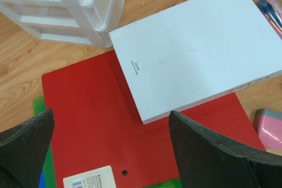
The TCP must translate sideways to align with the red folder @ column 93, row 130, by 3 cm to the left.
